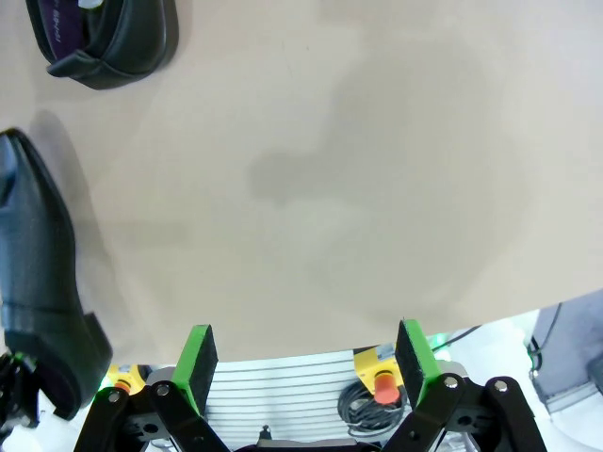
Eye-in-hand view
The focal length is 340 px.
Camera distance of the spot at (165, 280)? 32.1 centimetres
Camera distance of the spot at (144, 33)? 16.4 centimetres
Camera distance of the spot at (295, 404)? 65.3 centimetres
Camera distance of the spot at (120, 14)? 13.7 centimetres
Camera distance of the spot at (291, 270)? 31.0 centimetres
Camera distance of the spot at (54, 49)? 12.7 centimetres
